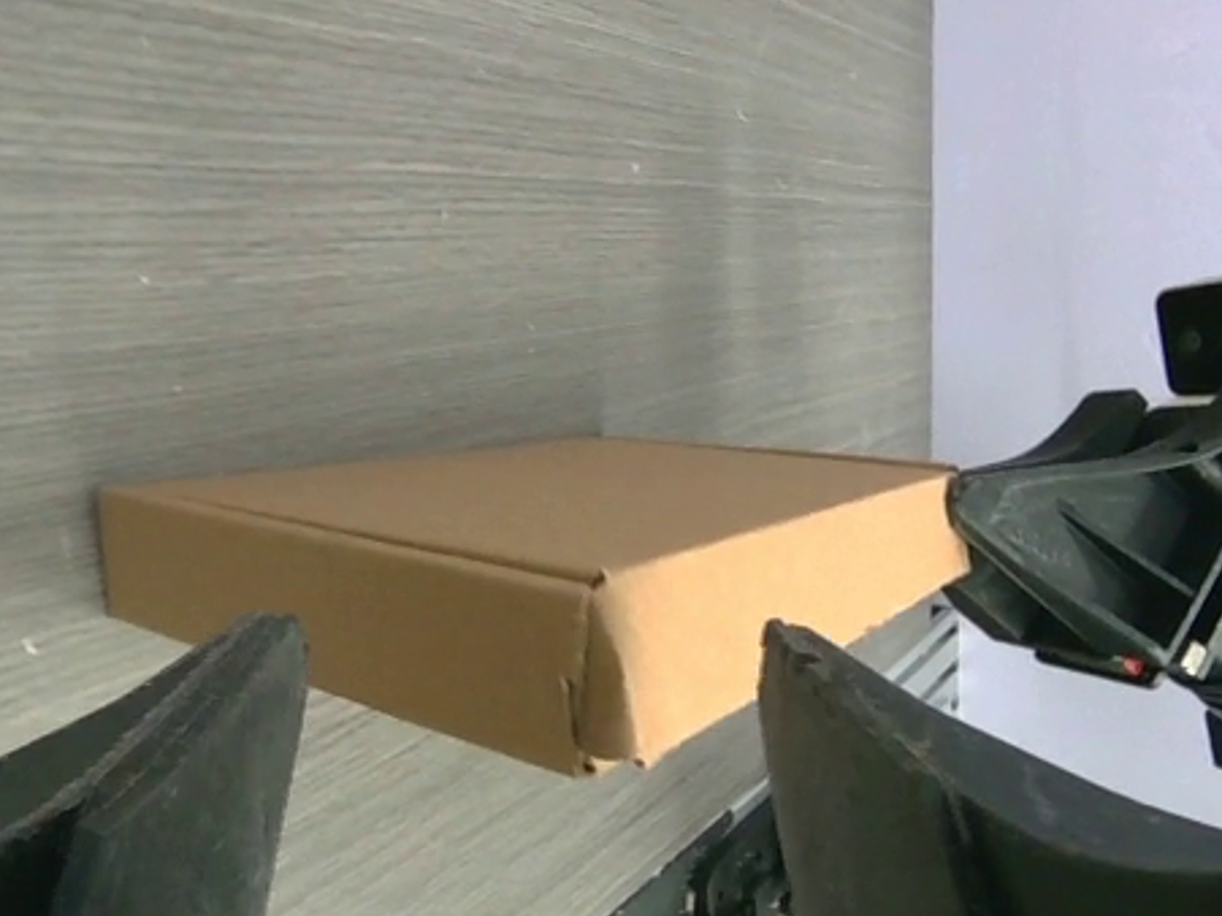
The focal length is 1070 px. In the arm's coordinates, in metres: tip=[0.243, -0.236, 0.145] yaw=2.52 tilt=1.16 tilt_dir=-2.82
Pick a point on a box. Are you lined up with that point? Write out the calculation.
Box: at (559, 602)
Spot straight below the gripper: (36, 579)
Gap right in the picture: about 0.013 m
Gap up in the picture: about 0.003 m
Picture right, in the arm's axes = (cos(yaw), sin(yaw)) = (cos(2.52), sin(2.52)) = (-0.813, 0.582)
Picture up, in the arm's axes = (-sin(yaw), cos(yaw)) = (-0.582, -0.813)
Move = gap right * picture right + gap up * picture up = 0.013 * (-0.813, 0.582) + 0.003 * (-0.582, -0.813) = (-0.012, 0.005) m
New position = tip + move = (0.243, -0.236) + (-0.012, 0.005) = (0.231, -0.231) m
Distance to move = sqrt((-0.012)^2 + 0.005^2) = 0.013 m
Lined up (within 0.02 m)? 0.013 < 0.02, so yes
